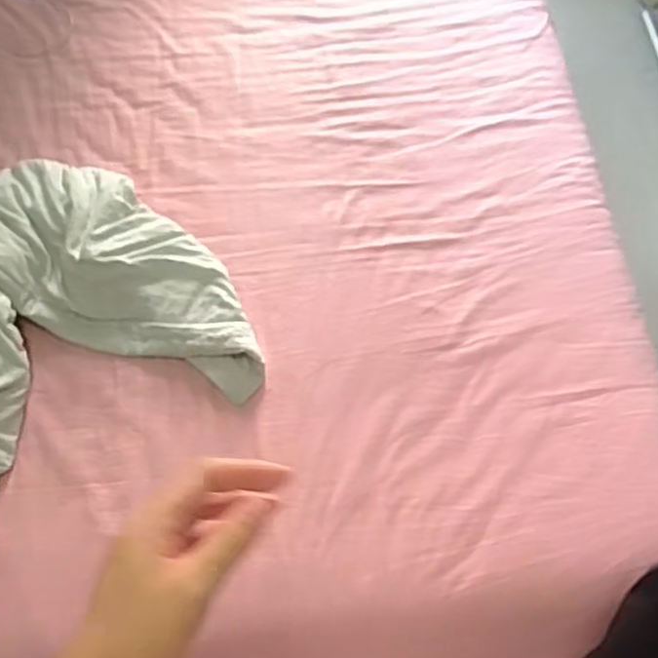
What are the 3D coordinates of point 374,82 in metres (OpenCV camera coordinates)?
(0.082, -0.429, 1.283)

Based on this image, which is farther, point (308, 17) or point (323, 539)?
point (308, 17)

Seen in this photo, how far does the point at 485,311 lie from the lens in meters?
1.06

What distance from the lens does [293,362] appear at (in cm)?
104.7

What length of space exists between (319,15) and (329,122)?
0.851 ft

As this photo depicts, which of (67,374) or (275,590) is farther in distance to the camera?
(67,374)

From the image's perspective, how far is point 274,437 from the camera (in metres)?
0.99

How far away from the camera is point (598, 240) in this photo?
1.10 m

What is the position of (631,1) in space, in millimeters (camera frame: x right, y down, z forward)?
(910, -977, 2187)

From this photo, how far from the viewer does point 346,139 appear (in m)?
1.22

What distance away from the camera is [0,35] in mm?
1364

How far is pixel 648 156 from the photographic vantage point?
6.488 ft

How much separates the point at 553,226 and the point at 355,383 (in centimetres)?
40.8

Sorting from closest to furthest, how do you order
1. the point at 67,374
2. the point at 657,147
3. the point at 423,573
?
the point at 423,573 < the point at 67,374 < the point at 657,147

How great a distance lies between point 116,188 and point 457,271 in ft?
1.77

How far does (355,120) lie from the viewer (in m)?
1.24

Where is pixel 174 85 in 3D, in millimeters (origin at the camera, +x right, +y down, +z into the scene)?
(-269, -425, 1302)

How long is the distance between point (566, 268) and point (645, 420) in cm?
26.1

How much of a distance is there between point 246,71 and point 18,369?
26.07 inches

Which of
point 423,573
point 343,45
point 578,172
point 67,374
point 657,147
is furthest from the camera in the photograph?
point 657,147

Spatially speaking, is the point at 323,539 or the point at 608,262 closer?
the point at 323,539

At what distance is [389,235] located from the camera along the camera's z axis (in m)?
1.13

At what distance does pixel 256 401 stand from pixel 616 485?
0.52 meters
